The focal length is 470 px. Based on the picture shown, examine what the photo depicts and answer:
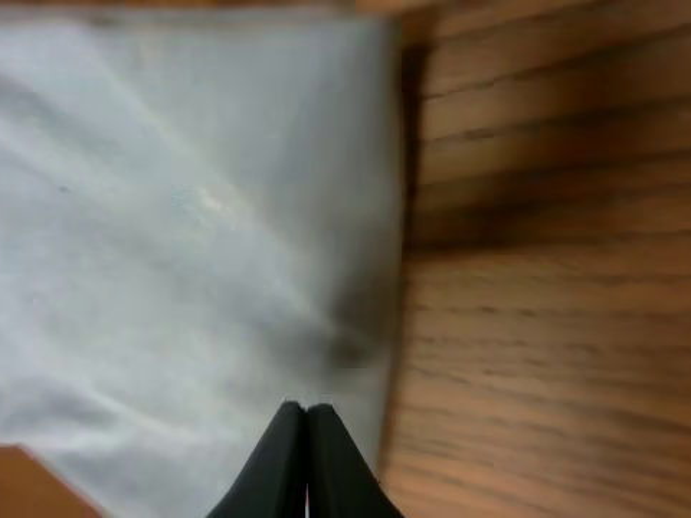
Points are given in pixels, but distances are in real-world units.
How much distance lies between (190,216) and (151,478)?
113 mm

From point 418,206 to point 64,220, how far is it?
11.5 centimetres

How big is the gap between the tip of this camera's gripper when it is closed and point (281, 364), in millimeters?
45

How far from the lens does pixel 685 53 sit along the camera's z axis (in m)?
0.085

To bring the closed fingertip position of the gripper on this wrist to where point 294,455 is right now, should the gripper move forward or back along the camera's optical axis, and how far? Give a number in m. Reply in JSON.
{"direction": "back", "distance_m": 0.025}

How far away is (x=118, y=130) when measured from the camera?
0.413 ft

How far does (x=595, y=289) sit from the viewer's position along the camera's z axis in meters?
0.105

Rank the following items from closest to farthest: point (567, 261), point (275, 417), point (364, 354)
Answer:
point (275, 417) < point (567, 261) < point (364, 354)

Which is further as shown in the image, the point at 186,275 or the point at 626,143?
the point at 186,275

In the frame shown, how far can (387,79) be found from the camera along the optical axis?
10.1 centimetres

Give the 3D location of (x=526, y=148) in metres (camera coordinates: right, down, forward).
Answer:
(0.037, -0.023, 0.099)

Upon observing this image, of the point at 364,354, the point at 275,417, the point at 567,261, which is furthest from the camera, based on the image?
the point at 364,354

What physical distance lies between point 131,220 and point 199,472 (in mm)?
95

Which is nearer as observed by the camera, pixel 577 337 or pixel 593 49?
pixel 593 49

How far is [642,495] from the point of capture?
119 mm

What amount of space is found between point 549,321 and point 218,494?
13.0 centimetres

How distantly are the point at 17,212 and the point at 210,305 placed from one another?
0.263ft

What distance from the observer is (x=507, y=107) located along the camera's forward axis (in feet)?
0.317

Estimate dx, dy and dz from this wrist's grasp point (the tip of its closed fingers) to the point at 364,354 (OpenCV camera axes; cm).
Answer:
(1.4, -0.8, 3.4)

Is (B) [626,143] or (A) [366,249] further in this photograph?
(A) [366,249]

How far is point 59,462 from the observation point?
0.622ft

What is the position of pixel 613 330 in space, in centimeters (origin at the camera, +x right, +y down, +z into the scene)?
(5.8, 1.6, 10.6)

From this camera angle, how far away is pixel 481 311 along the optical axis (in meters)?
0.114

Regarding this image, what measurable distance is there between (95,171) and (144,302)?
4.4 cm

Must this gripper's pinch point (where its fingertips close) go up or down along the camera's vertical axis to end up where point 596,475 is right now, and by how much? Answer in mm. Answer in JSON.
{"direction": "down", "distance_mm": 19}

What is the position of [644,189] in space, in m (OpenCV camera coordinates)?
(0.057, -0.014, 0.095)

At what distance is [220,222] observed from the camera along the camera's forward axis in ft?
0.414
